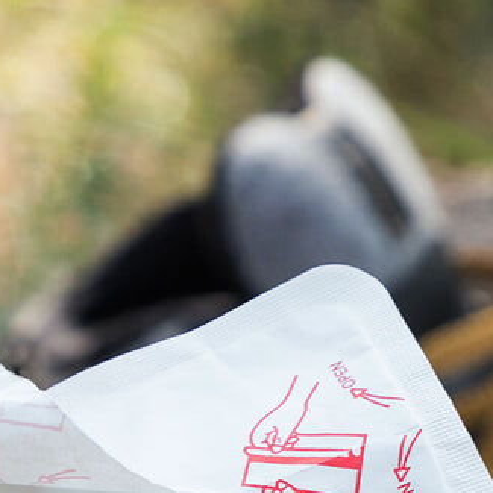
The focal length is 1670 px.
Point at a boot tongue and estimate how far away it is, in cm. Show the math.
Location: (335, 197)
Opposite edges: (241, 125), (460, 298)
Size in pixels = sqrt((460 - 241)^2 + (298 - 125)^2) = 279 px
Real size: about 7.6 cm
Distance from the camera = focal length * real size / size in pixels = 1670 * 7.6 / 279 = 45.5 cm
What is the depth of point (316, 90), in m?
0.470
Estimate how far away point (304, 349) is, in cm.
33.0
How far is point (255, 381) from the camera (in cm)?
33.0
